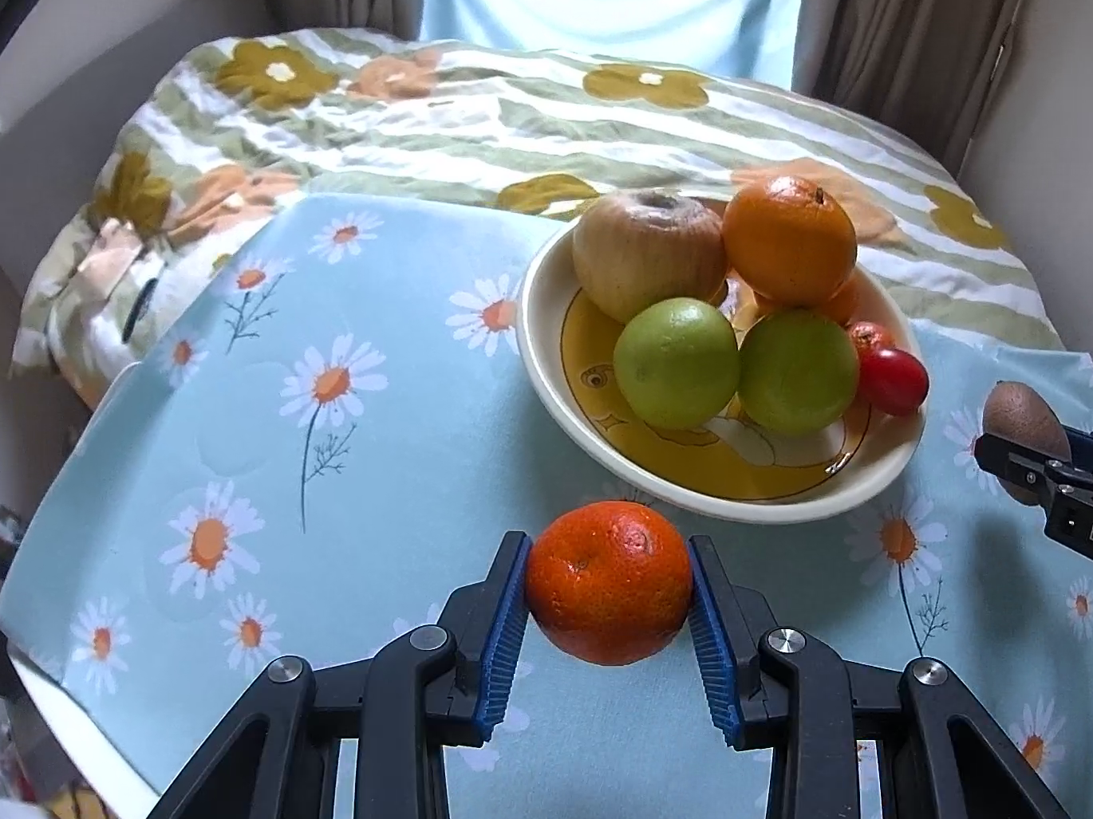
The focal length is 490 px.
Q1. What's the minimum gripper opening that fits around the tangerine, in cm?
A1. 3.6

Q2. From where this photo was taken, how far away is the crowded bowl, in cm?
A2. 19.9

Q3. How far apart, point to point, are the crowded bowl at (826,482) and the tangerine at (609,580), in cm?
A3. 14.1

